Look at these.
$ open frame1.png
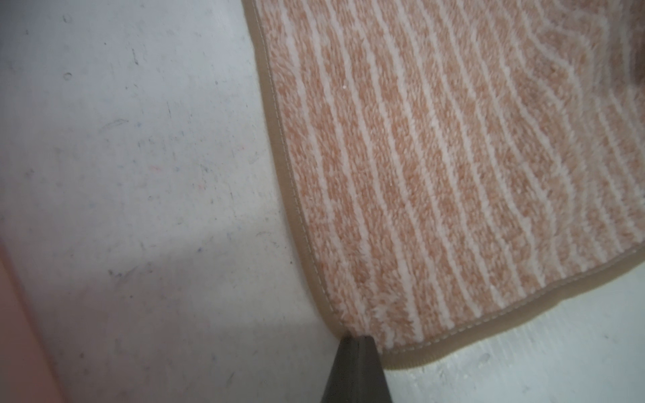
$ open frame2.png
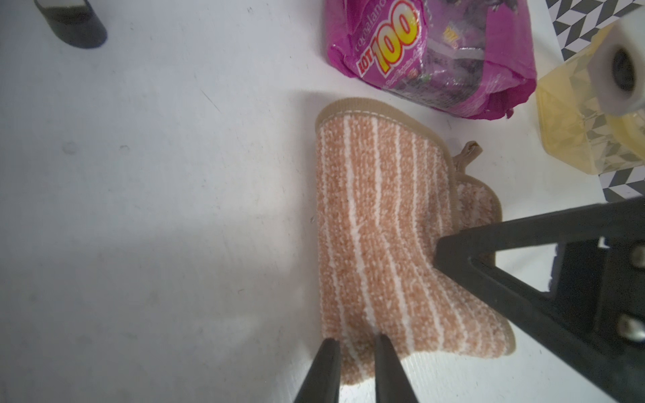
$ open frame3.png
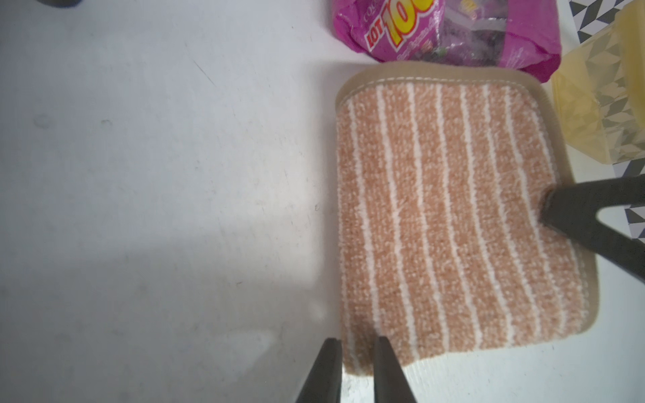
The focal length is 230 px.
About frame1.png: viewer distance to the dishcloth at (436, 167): 108 millimetres.
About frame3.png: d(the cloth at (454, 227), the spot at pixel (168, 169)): 131 millimetres.
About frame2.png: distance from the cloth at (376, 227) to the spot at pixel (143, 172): 110 millimetres.
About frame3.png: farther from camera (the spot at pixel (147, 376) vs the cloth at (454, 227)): The cloth at (454, 227).
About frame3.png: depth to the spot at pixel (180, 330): 89 millimetres.
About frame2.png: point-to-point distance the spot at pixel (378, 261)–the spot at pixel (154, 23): 156 millimetres.
